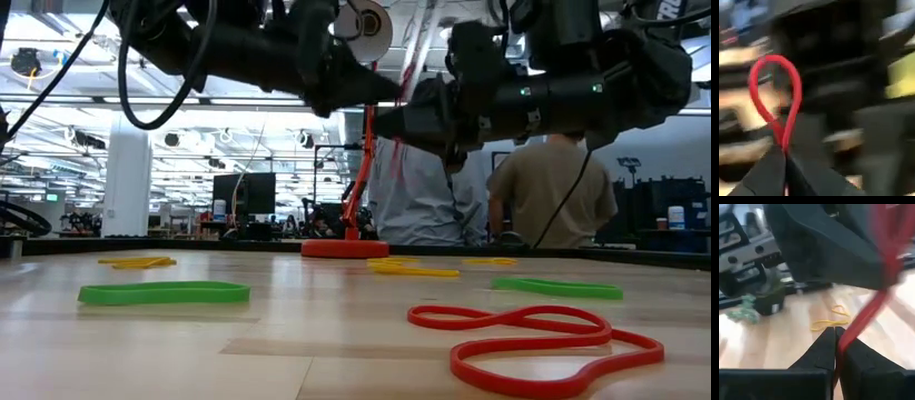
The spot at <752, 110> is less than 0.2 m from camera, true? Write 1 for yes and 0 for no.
0
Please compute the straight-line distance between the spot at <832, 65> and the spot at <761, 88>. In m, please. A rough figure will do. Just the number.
0.37
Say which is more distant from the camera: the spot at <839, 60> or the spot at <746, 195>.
spot at <839, 60>
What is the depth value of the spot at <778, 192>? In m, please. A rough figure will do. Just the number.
0.07
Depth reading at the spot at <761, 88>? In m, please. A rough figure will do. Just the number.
0.52
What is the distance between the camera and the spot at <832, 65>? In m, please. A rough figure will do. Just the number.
0.17
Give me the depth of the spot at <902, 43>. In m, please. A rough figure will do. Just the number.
0.52
